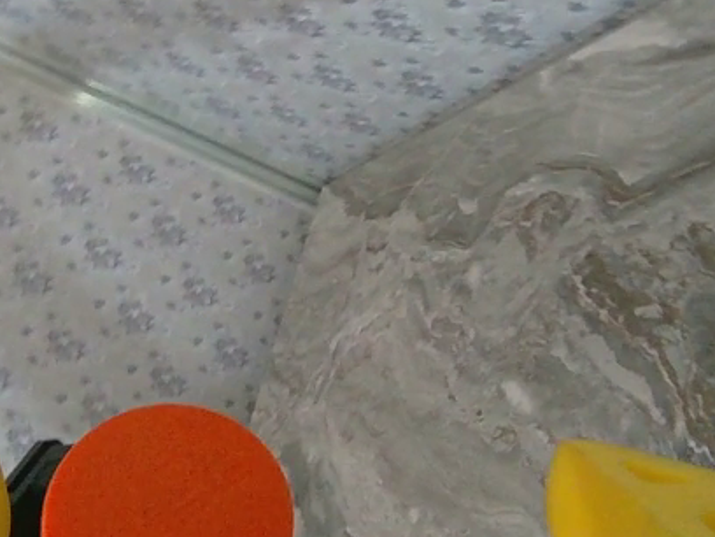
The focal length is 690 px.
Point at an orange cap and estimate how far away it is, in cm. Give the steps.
Position in the image: (167, 522)
Opposite edges: (42, 522), (293, 522)
Apparent size = 293 - 42 = 251 px
Physical size ~ 4.8 cm
Distance = focal length * physical size / apparent size = 690 * 4.8 / 251 = 13.2 cm
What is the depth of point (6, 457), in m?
0.75
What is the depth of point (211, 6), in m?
0.63
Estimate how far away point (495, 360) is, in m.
0.44
